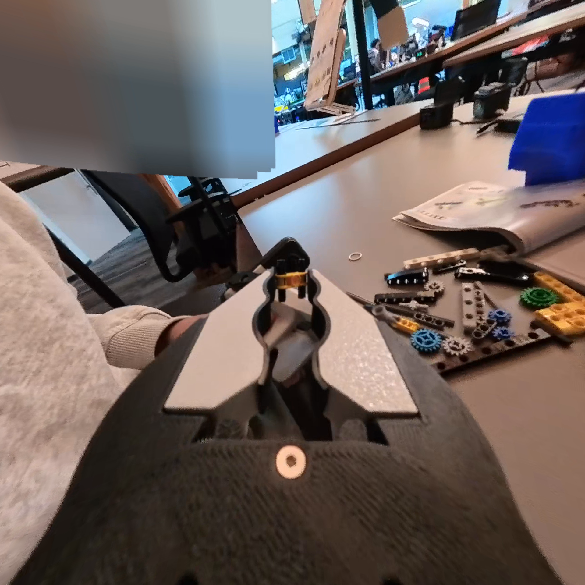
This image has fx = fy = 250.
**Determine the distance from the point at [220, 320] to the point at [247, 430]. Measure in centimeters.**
16.6 cm

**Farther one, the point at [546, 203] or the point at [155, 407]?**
The point at [546, 203] is farther.

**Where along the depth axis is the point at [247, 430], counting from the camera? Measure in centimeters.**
Its depth is about 21.6 cm.

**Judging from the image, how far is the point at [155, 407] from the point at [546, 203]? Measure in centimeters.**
~33.9 cm

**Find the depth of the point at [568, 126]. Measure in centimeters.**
23.9 cm or so.

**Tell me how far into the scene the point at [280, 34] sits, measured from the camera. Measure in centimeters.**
Roughly 455.3 cm from the viewpoint.

